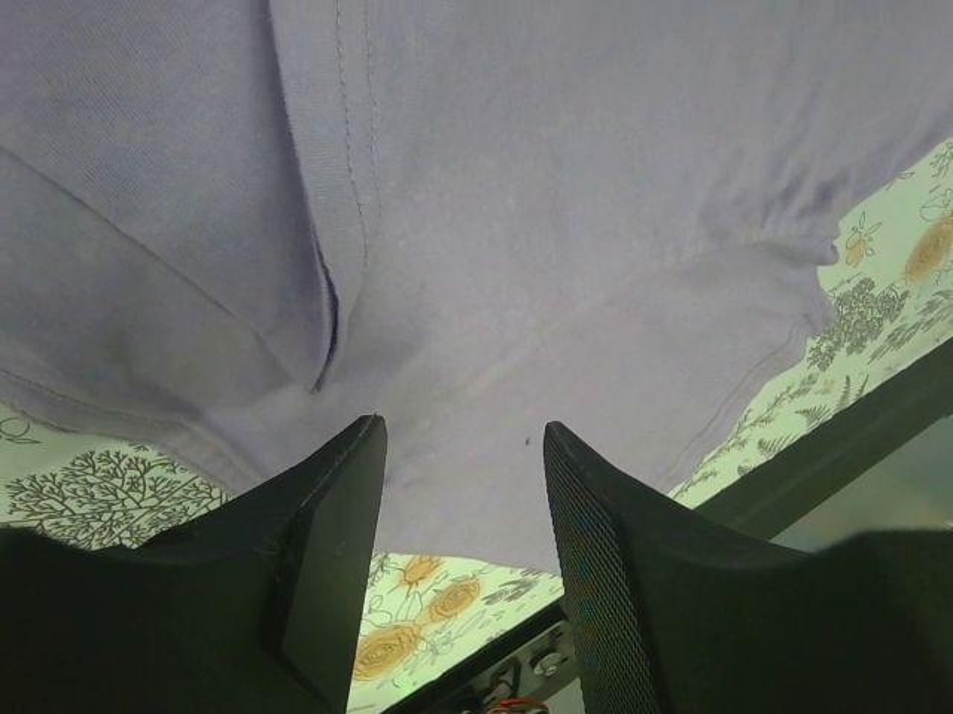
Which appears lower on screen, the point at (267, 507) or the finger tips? the point at (267, 507)
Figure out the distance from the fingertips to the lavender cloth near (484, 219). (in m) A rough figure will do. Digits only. 0.06
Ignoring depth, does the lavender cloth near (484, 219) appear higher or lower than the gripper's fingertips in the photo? higher
